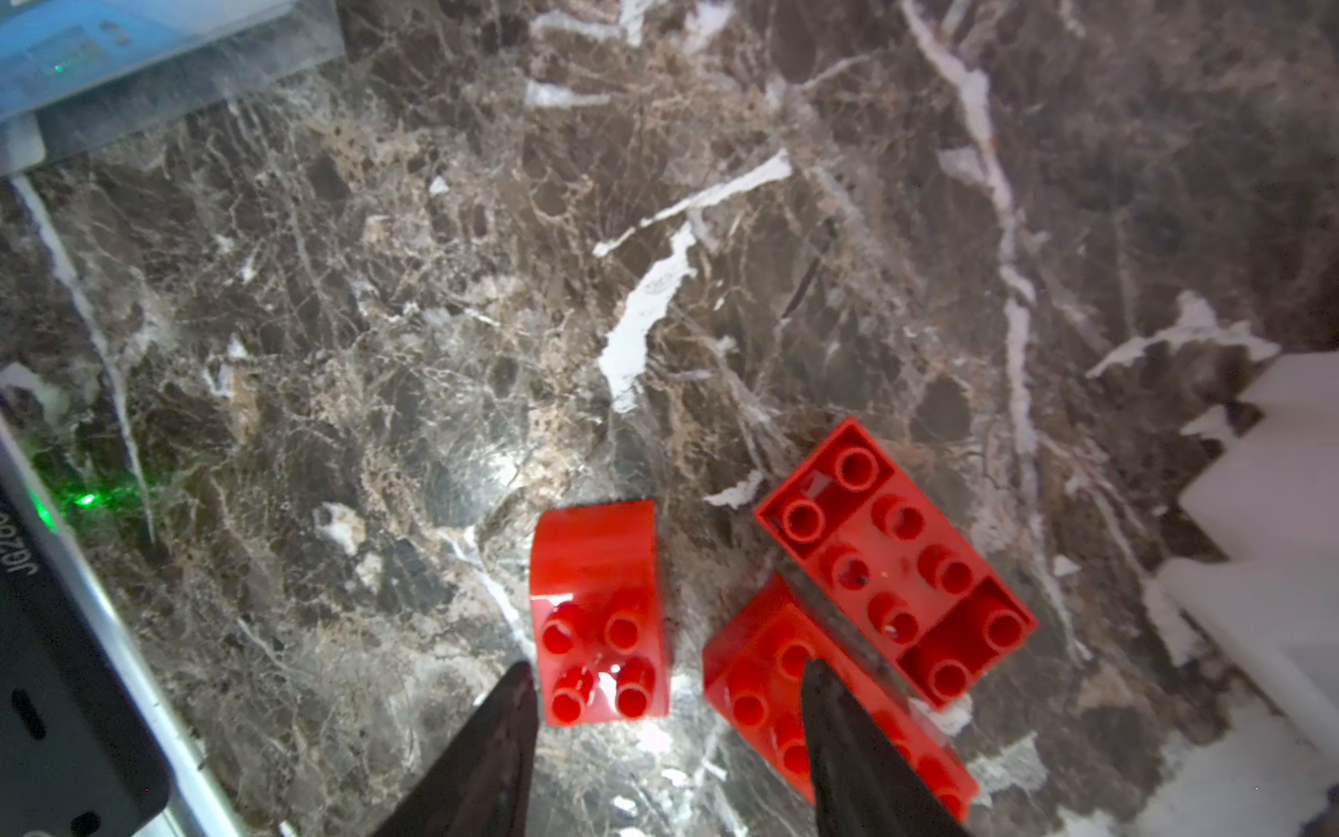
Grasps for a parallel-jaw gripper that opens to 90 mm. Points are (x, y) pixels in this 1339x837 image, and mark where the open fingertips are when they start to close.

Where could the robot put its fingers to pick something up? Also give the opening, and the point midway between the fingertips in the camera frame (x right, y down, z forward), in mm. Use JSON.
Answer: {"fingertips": [[513, 607], [706, 585]], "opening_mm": 54, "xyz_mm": [-15, 45, 128]}

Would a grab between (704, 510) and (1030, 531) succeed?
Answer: Yes

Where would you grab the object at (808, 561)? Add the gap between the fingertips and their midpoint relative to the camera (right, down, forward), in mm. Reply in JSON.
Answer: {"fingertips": [[720, 536], [1031, 559]], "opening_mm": 80, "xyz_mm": [55, 31, 123]}

